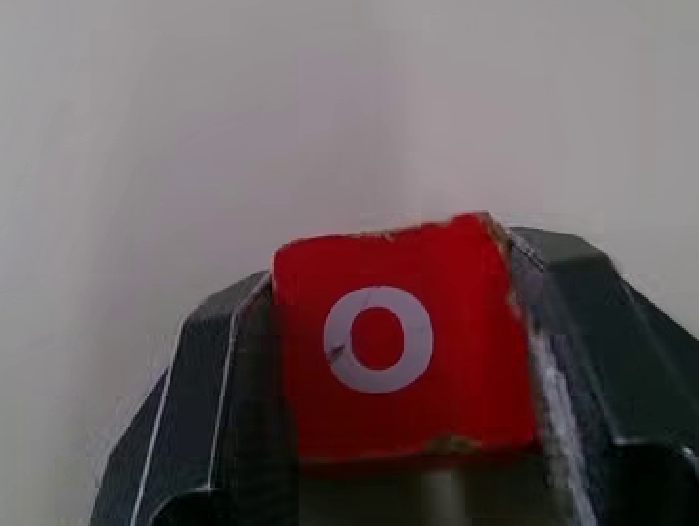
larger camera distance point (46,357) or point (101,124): point (101,124)
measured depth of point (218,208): 12 cm
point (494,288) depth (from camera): 10 cm
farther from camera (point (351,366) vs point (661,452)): point (351,366)
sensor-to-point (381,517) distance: 10 cm
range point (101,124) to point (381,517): 8 cm
